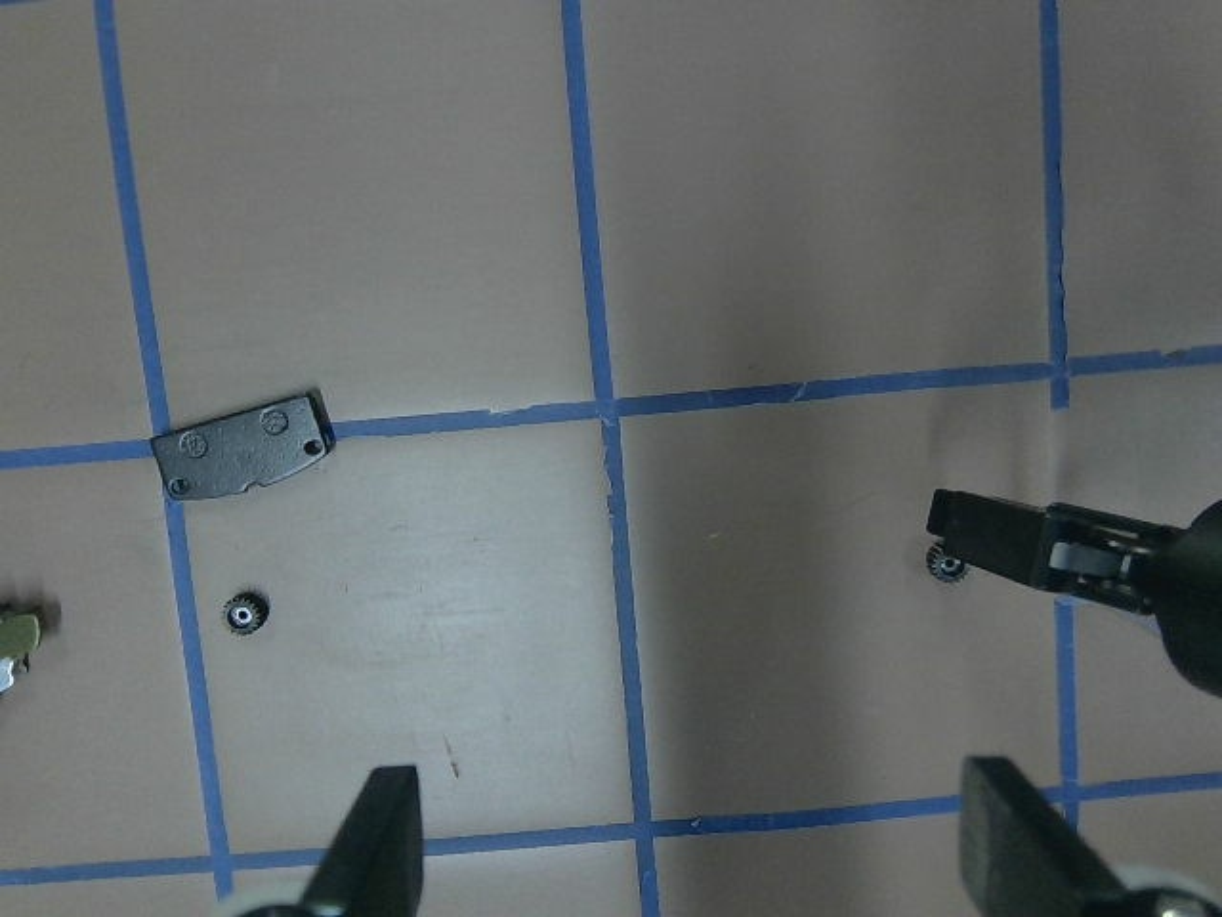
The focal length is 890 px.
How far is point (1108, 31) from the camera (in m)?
0.454
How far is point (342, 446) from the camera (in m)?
0.477
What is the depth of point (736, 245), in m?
0.466
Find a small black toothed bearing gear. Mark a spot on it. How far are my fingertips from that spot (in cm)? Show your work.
Where the fingertips would meet: at (684, 779), depth ≈ 16.0 cm
Small black toothed bearing gear: at (249, 610), depth ≈ 47.8 cm
Forward = object depth - fingertip depth = 47.8 - 16.0 = 31.8 cm
Right of the fingertips ≈ -21.0 cm
Down from the fingertips ≈ 2.2 cm
Total distance = sqrt(forward^2 + right^2 + down^2) = sqrt(31.8^2 + (-21.0)^2 + 2.2^2) = 38.2 cm
